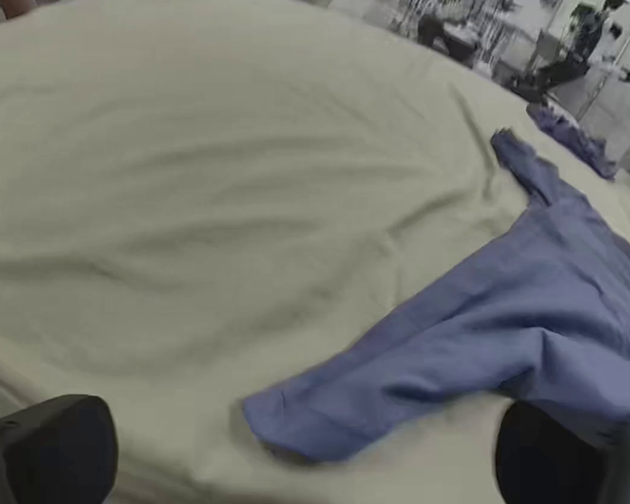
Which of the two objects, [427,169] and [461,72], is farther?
[461,72]

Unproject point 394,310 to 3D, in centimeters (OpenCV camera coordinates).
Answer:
(4.9, 3.6, 20.3)

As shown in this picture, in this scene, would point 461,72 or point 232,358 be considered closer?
point 232,358

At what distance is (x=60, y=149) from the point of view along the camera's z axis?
20.7 cm

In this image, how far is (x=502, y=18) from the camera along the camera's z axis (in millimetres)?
2945

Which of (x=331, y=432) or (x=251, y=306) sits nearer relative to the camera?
(x=331, y=432)

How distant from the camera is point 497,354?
7.10 inches

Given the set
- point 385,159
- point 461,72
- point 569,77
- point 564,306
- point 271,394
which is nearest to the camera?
point 271,394

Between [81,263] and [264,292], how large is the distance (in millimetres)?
105

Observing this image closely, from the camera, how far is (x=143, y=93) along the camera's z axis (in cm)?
28.8

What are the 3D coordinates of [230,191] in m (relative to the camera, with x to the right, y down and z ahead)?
(-0.059, -0.042, 0.232)

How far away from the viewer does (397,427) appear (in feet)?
0.518

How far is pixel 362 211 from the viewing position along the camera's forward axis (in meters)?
0.259

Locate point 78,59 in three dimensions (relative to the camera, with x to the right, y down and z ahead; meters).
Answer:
(-0.292, -0.236, 0.308)

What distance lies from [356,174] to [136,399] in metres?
0.241

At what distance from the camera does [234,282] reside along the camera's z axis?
0.609ft

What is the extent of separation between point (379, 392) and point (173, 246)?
138 mm

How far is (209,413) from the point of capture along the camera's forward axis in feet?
0.452

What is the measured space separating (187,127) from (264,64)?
209 mm

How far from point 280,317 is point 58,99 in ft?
0.987

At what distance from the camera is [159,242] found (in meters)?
0.187

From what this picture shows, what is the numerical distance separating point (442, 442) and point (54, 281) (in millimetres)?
225

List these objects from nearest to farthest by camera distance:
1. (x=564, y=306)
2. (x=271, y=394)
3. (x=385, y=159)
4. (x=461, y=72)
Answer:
1. (x=271, y=394)
2. (x=564, y=306)
3. (x=385, y=159)
4. (x=461, y=72)
